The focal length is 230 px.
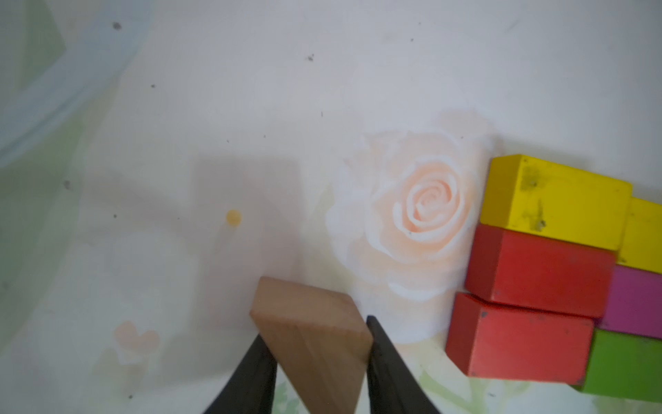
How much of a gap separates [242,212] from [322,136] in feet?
0.147

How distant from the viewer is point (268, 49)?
0.095 metres

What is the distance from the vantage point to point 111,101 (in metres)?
0.088

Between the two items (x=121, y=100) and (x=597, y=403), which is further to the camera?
(x=597, y=403)

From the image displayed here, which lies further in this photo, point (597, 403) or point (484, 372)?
point (597, 403)

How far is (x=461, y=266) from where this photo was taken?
0.113 m

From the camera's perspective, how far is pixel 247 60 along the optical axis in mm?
94

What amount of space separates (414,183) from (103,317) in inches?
5.48

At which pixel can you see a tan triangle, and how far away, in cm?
(315,341), 7.3 cm

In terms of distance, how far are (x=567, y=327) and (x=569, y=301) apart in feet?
0.038

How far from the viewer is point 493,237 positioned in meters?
0.103

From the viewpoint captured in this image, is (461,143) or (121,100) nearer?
(121,100)

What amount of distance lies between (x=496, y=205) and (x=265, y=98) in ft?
0.363

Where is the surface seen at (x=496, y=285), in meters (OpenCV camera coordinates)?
(0.074, 0.034, 0.100)

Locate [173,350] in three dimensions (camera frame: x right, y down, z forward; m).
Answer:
(-0.062, 0.058, 0.095)

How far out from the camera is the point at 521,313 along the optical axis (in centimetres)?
10.2

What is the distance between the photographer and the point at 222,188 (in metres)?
0.095

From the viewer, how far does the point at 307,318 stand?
2.97 inches
